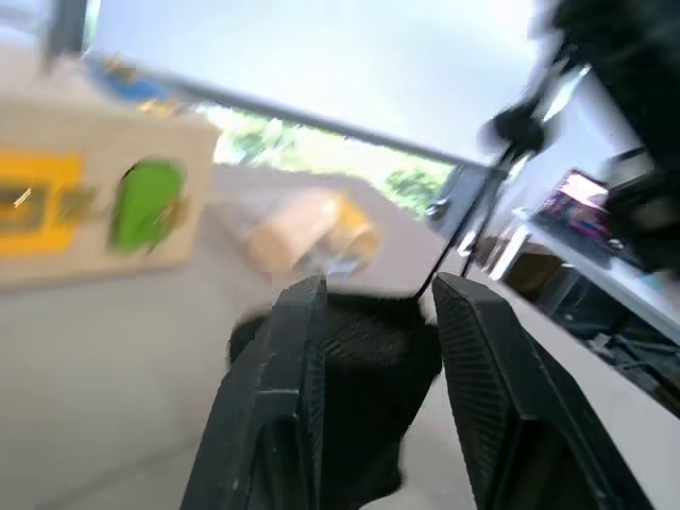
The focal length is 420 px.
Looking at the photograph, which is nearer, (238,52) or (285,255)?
(285,255)

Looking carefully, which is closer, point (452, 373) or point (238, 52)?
point (452, 373)

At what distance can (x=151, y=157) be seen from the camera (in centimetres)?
26.5

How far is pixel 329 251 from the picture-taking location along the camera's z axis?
1.382ft

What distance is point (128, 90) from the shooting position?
0.274 meters

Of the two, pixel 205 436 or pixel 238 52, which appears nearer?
pixel 205 436

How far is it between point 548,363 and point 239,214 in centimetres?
35.3

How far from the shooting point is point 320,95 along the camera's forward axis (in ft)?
2.605

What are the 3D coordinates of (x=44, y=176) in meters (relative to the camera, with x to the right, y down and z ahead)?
(-0.161, -0.044, 0.225)

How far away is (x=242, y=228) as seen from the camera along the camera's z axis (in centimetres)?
37.9

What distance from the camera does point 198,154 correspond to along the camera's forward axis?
28.9 centimetres

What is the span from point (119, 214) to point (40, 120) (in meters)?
0.072

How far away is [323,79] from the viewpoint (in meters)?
0.778

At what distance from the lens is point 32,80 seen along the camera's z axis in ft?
0.736

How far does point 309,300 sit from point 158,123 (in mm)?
224

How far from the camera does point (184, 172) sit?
0.287 m

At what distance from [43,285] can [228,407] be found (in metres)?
0.260

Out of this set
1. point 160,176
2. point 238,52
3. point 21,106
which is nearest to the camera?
point 21,106

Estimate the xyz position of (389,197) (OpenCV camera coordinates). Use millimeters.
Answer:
(88, -109, 756)

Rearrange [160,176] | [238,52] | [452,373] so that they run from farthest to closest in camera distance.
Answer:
[238,52] → [160,176] → [452,373]

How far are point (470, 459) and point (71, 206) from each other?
25.6cm

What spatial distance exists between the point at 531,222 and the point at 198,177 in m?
1.145

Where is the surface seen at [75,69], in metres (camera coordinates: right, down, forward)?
(-0.170, -0.121, 0.266)
